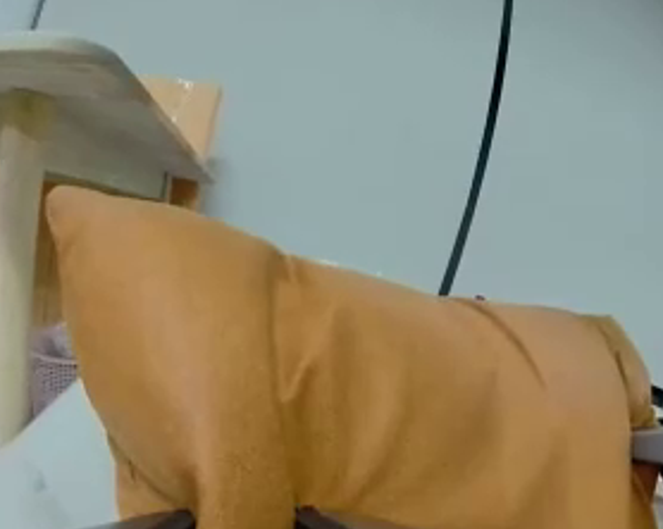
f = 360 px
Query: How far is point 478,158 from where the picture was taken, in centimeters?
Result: About 134.2 cm from the camera.
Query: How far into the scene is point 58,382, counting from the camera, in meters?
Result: Maybe 0.633 m.
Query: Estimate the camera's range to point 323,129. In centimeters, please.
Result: The camera is 123.2 cm from point 323,129.
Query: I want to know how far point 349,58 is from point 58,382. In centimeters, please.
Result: Looks like 133.0 cm.
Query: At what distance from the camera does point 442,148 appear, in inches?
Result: Maybe 51.7 in.
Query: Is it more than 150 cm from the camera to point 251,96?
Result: no
